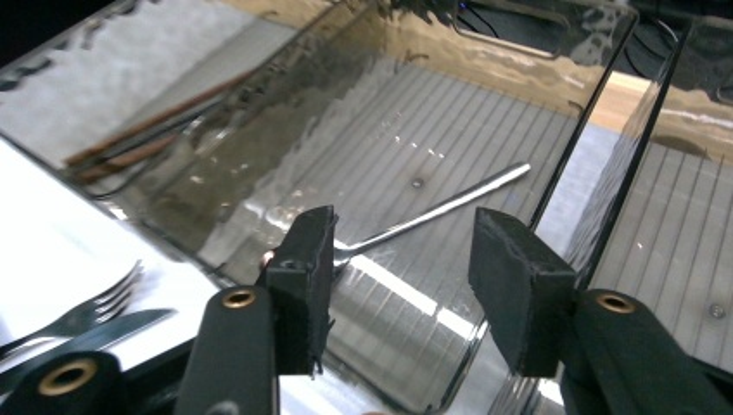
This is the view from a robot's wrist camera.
Input: What is the distance between the camera and the spot at (619, 147)?
Output: 222 mm.
Input: What is the distance between the camera and the spot at (78, 332)?
Output: 217 mm.
Input: What is the distance between the camera and the spot at (386, 82)?
Output: 318 mm.
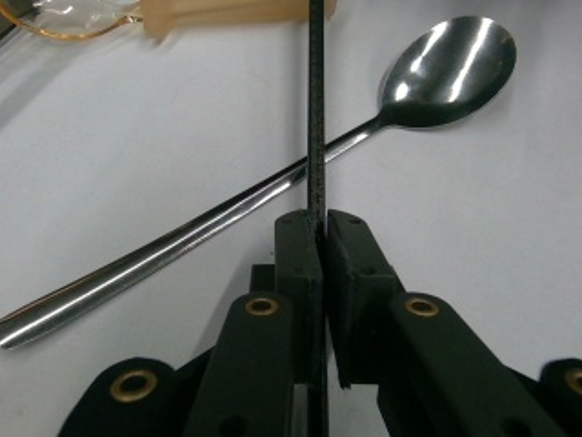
Input: What is the distance between the camera and the spot at (257, 60)?
Output: 156 mm.
Input: What is the distance between the camera and the spot at (537, 270)?
Output: 118 mm.
Input: What is the distance between the camera and the spot at (137, 135)?
Output: 135 mm.
